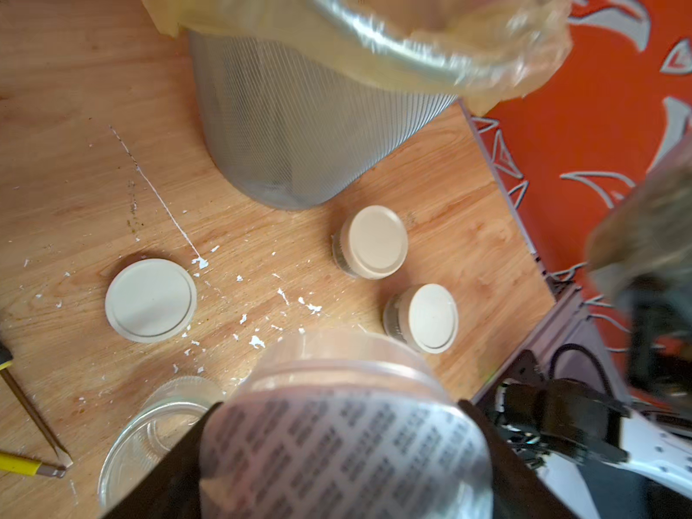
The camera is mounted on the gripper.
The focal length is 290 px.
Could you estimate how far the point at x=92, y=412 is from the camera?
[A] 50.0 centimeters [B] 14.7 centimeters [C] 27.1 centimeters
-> [C]
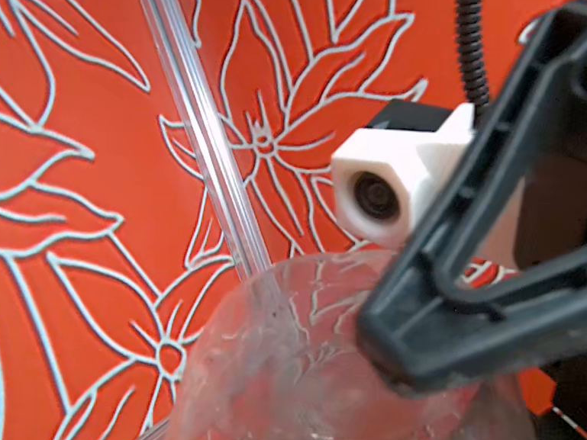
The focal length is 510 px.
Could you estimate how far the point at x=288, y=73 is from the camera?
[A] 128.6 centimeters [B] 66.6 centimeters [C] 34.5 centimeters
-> [B]
